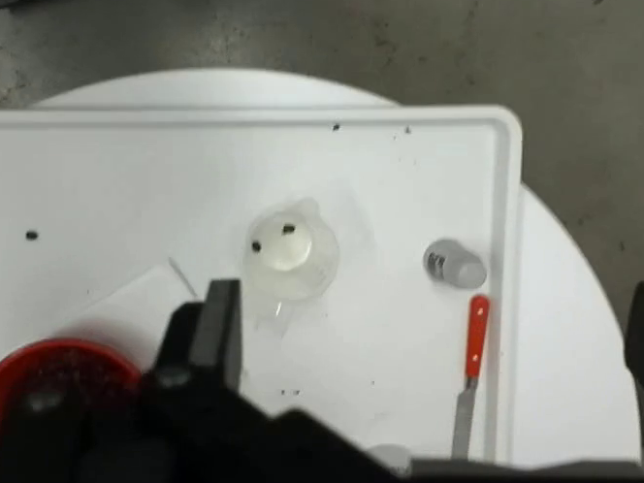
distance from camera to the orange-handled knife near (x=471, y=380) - 74 cm.
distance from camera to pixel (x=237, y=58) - 148 cm.
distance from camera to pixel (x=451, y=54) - 154 cm.
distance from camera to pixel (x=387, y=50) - 152 cm.
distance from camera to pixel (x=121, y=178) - 65 cm.
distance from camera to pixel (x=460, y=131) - 69 cm.
